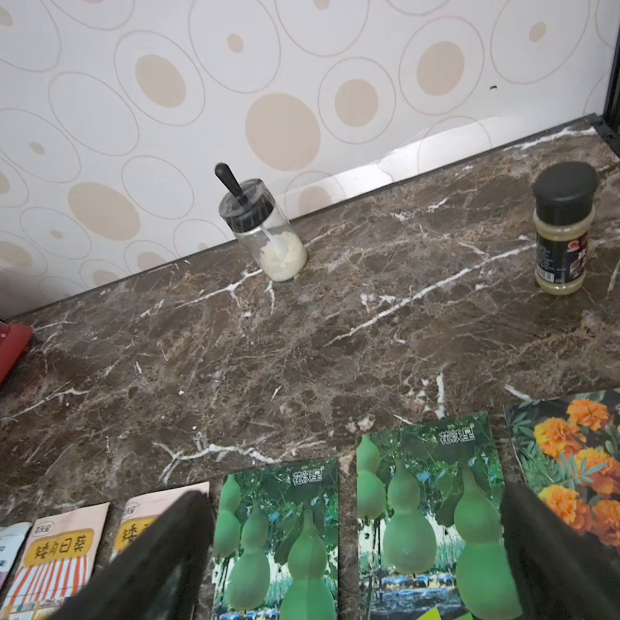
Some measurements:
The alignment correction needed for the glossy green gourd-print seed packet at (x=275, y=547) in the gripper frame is 3in to the left and 8in down.
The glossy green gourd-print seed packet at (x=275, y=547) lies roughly 9in from the fingertips.
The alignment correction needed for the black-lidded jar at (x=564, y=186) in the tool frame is 6in to the right and 2in up.
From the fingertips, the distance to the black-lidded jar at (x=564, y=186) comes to 10in.
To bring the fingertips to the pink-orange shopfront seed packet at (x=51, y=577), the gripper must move 12in to the left, 11in down and 5in forward.
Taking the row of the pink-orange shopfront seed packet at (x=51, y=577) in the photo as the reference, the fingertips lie above it.
